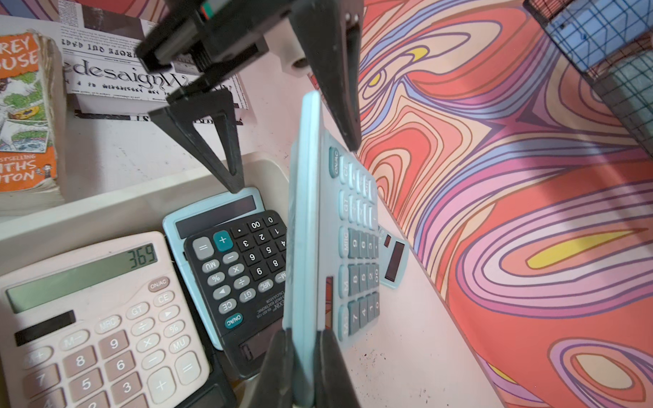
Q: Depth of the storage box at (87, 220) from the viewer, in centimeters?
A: 17.9
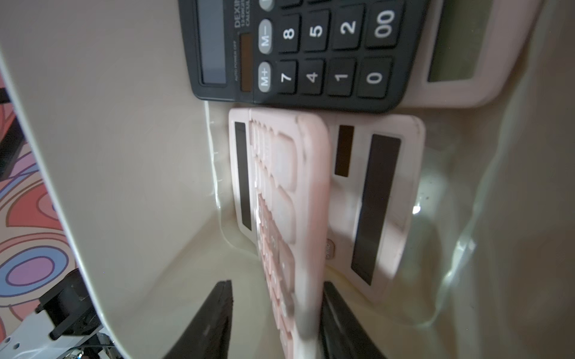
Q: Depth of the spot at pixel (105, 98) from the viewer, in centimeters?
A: 11.7
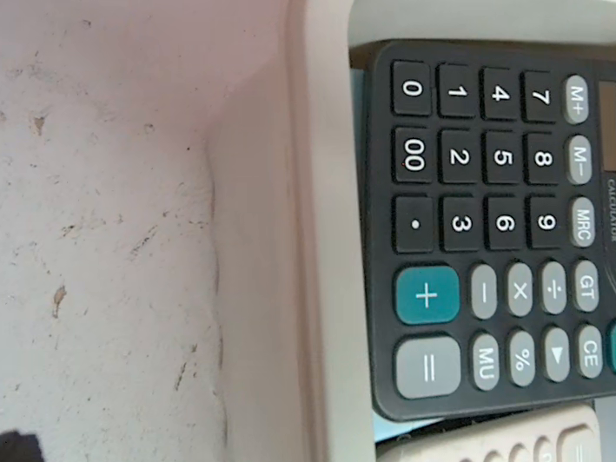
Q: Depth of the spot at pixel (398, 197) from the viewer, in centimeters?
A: 18.9
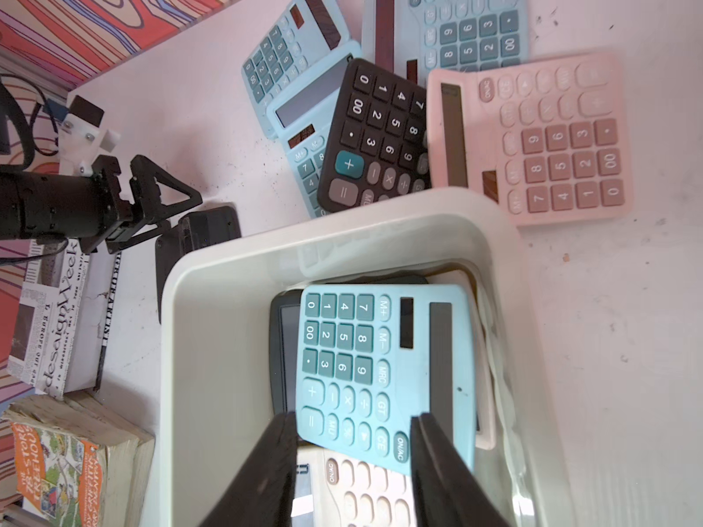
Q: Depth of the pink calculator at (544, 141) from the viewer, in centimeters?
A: 22.6
